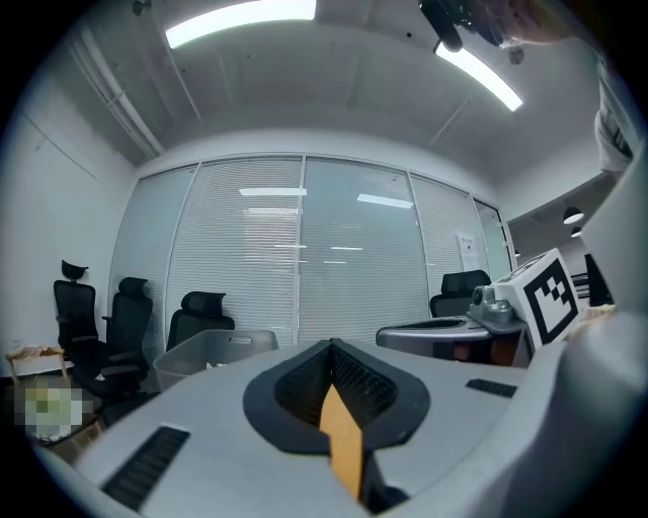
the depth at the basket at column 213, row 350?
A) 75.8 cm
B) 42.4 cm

B

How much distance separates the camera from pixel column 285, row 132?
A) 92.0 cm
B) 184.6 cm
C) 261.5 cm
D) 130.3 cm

D

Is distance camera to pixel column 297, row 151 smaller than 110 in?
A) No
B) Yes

B

